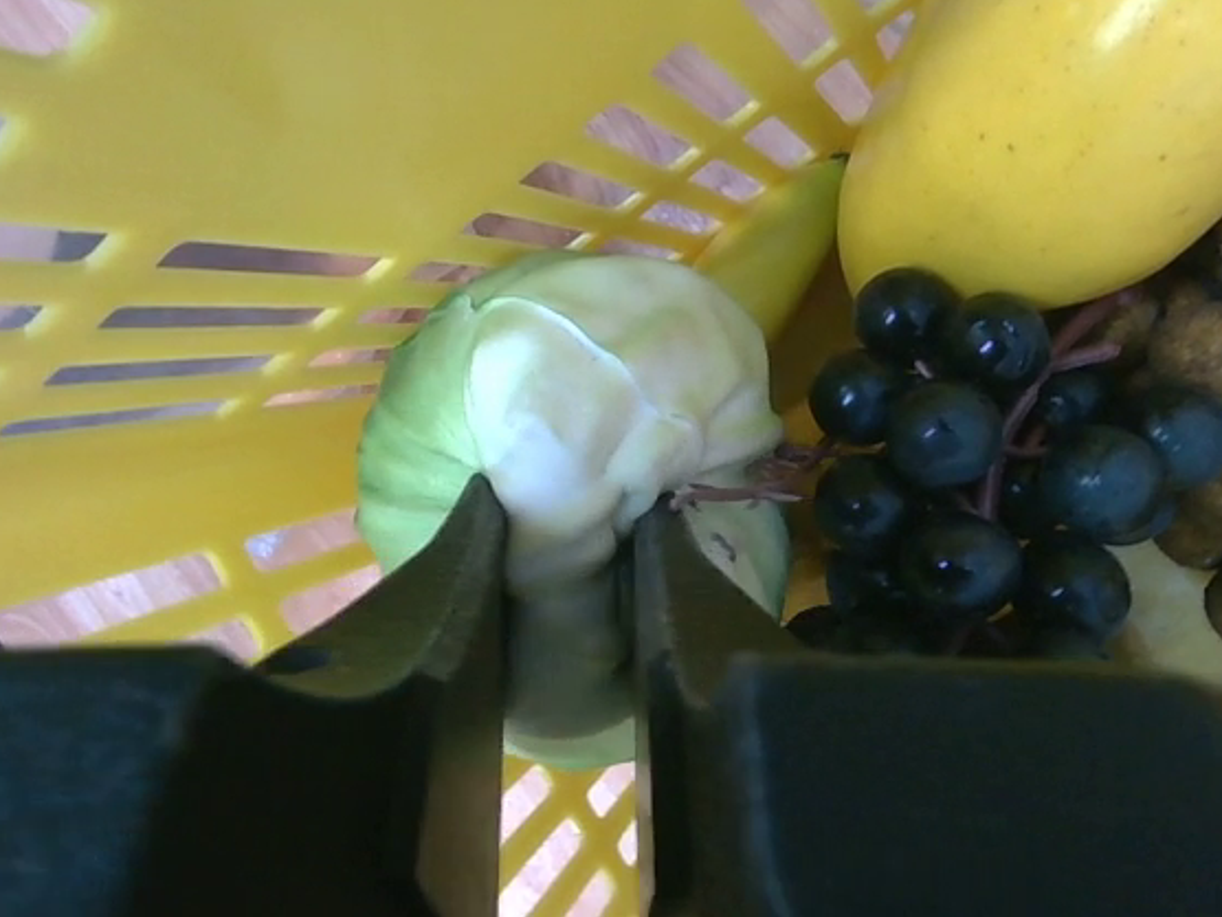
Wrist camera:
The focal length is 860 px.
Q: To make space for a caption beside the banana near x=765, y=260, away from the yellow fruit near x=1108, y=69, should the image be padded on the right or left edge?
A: left
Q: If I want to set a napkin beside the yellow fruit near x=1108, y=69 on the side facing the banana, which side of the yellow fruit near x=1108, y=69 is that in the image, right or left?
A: left
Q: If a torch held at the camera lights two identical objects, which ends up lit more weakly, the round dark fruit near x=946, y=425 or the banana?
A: the banana
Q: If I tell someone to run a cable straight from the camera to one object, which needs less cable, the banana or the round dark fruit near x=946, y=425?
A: the round dark fruit
